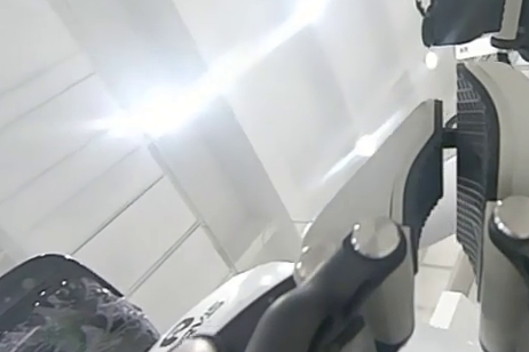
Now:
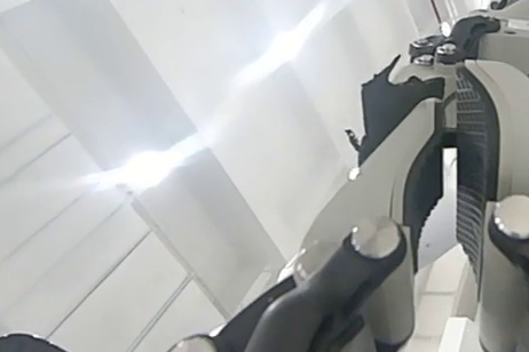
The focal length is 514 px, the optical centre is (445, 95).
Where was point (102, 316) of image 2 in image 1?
[113, 249]
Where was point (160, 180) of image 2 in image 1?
[177, 127]
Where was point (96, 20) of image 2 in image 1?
out of view
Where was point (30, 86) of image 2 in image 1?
[60, 22]
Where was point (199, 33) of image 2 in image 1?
out of view
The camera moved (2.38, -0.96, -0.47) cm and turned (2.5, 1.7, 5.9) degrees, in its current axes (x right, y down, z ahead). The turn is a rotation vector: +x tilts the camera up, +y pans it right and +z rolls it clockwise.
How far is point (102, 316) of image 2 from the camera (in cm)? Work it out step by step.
In image 1: (113, 249)
Lens distortion: small
Corrected for the turn = (113, 249) rotated by (-2.5, -1.7, -5.9) degrees = (105, 313)
Parallax in x = 105 - 102 = 3 px, too small to triangulate
Depth by eye: about 327.6 cm
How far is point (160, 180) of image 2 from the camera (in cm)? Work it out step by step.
In image 1: (177, 127)
Lens distortion: small
Corrected for the turn = (177, 127) rotated by (-2.5, -1.7, -5.9) degrees = (162, 179)
Parallax in x = 162 - 160 = 2 px, too small to triangulate
Depth by eye: about 378.9 cm
